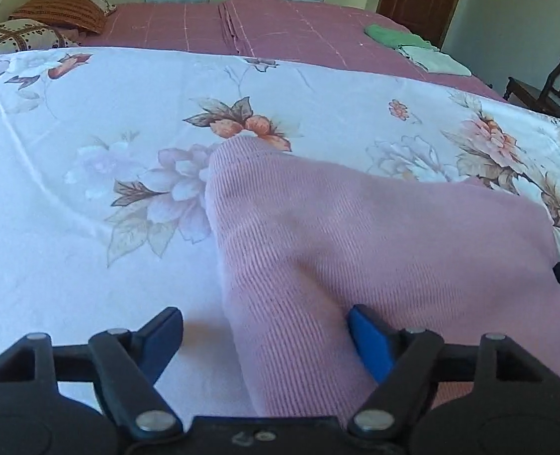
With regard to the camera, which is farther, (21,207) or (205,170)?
(205,170)

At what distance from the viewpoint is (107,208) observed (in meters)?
0.190

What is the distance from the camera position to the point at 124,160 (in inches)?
8.57

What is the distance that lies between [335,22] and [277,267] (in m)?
1.597

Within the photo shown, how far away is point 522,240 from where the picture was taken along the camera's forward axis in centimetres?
19.9

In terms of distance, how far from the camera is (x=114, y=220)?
18.6 cm

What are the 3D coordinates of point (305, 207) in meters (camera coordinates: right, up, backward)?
(0.011, 0.009, -0.160)

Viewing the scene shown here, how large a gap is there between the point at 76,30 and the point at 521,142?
1.392 m

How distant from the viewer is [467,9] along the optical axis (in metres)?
2.718

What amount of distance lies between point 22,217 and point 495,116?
490 millimetres

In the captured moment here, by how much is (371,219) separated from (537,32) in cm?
315.8

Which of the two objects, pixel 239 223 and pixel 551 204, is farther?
pixel 551 204

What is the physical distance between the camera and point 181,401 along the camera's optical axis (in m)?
0.133

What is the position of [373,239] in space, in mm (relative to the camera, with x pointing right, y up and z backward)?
(41, -5, -160)

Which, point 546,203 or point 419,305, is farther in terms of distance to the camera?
point 546,203

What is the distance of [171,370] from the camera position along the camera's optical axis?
14.1 cm

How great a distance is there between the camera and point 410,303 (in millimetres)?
145

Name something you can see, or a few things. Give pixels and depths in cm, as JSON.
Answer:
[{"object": "pink checked cover", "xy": [276, 25], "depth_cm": 124.5}, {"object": "pink ribbed knit garment", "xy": [376, 248], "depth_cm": 15.7}, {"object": "floral bedsheet", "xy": [28, 189], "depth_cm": 18.4}]
